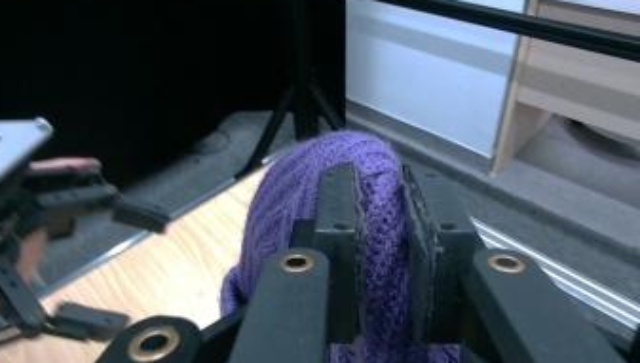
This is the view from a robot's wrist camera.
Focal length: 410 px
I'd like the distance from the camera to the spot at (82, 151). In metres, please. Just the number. 1.49
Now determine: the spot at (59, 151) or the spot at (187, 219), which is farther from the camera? spot at (59, 151)
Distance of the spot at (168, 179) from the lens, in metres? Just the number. 1.78
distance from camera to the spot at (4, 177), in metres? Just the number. 0.24
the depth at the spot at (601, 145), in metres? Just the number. 1.62
